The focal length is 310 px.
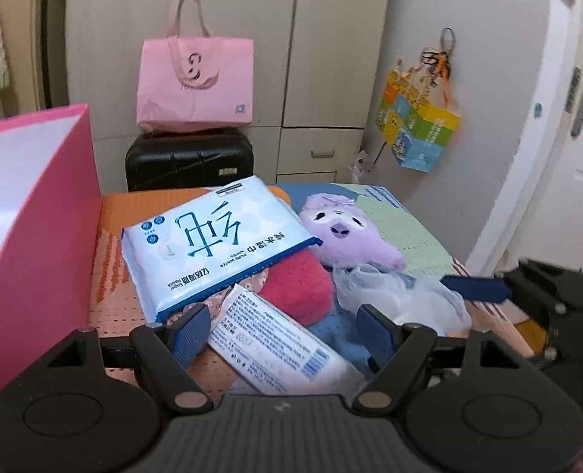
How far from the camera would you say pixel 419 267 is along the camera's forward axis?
280 millimetres

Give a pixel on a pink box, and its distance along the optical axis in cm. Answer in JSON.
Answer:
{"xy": [33, 238], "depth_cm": 11.0}

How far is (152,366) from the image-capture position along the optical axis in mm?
71

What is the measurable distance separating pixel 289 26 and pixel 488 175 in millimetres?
720

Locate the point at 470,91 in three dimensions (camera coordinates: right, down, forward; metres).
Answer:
(0.462, -0.370, 0.642)

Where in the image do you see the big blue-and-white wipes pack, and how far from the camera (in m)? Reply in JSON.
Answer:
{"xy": [214, 242], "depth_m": 0.200}

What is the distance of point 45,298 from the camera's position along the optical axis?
0.115m

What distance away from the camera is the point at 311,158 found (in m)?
1.156

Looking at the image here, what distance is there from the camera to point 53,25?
65.0cm

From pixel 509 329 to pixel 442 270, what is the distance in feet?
0.300

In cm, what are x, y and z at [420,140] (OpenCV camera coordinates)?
(33.3, -24.6, 73.3)

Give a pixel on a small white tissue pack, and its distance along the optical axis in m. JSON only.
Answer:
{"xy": [281, 342], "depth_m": 0.159}

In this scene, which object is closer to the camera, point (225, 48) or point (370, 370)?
point (370, 370)

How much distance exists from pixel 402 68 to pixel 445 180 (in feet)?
1.140

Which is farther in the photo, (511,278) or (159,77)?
(159,77)

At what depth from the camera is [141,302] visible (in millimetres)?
179

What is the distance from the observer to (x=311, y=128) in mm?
1074

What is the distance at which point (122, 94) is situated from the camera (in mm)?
763

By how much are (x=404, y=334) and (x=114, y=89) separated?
38.23 inches

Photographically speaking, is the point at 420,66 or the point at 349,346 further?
the point at 420,66
